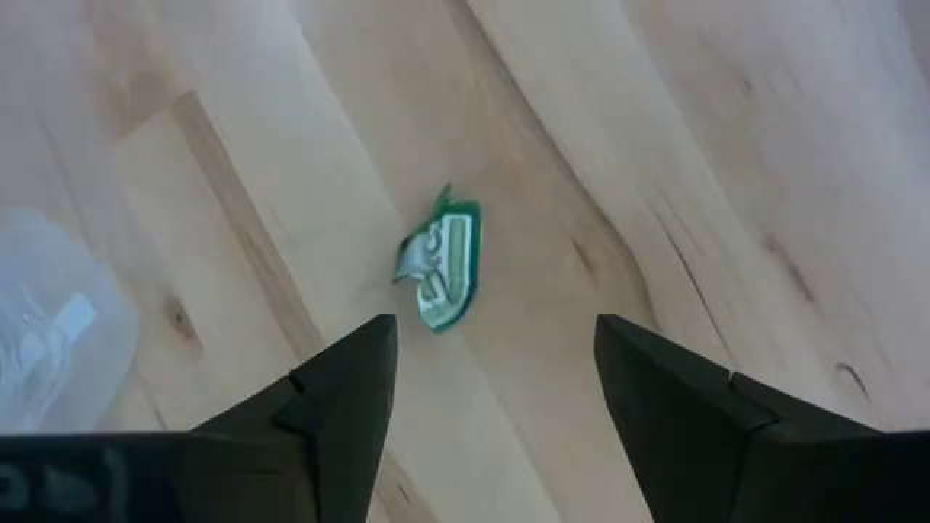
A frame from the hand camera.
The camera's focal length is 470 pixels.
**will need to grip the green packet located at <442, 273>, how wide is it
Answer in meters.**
About 0.025 m, judging by the image.

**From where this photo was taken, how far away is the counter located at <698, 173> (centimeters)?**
Close to 13.4 cm.

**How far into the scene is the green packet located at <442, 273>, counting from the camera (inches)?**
Roughly 5.5 in.

